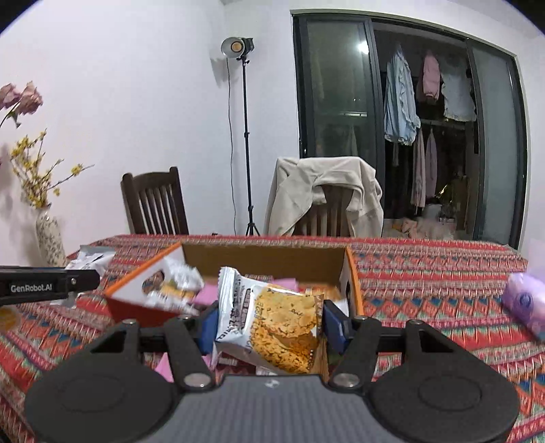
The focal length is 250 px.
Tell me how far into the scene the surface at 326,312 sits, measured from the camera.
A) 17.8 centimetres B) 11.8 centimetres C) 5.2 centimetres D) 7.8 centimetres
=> B
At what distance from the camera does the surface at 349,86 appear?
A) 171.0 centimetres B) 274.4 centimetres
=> A
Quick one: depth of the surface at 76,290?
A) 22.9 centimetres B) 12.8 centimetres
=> B
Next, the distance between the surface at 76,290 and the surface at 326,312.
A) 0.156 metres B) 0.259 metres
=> A
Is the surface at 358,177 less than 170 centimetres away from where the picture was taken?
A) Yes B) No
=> A
